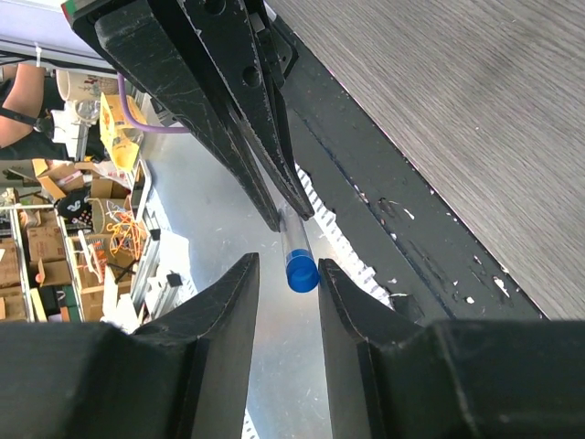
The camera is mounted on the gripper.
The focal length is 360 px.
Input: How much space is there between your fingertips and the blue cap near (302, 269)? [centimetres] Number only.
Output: 1.2
